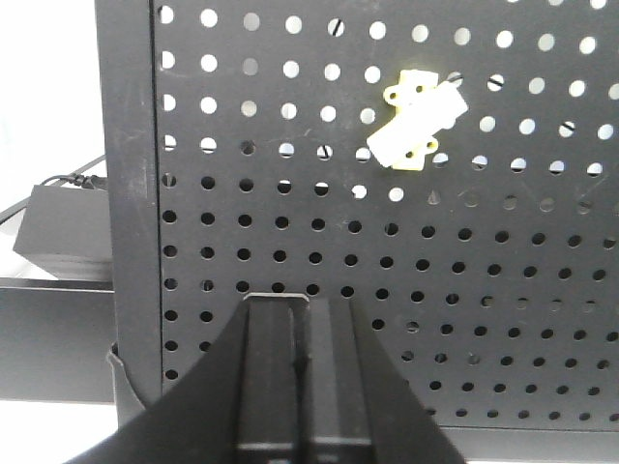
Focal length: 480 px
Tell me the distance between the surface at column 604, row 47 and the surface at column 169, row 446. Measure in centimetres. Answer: ~19.7 centimetres
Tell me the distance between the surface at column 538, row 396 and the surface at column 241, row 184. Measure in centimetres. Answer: ~17.4 centimetres
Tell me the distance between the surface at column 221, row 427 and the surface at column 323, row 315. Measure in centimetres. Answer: ~3.8 centimetres
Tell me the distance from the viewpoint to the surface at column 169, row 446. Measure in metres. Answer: ~0.063 metres
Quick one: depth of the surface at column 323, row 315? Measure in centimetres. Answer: ~10.1 centimetres
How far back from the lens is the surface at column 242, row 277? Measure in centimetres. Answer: ~20.8 centimetres
